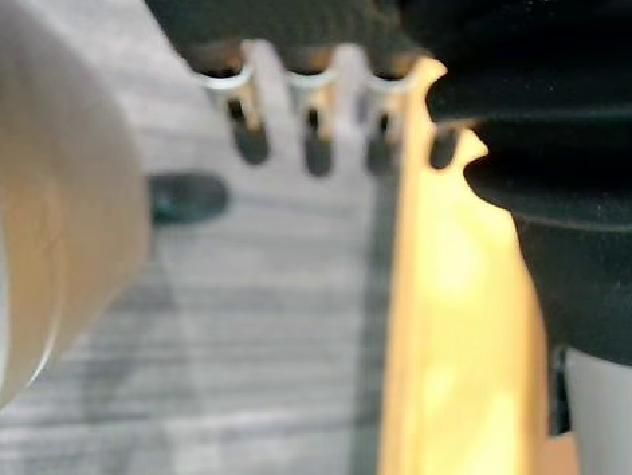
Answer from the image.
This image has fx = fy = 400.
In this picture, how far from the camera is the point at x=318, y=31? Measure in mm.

92 mm.

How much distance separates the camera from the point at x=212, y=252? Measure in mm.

510 mm.

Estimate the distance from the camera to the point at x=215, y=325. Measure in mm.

507 mm.

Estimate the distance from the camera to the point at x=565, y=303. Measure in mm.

65 mm.

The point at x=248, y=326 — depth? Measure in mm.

521 mm.

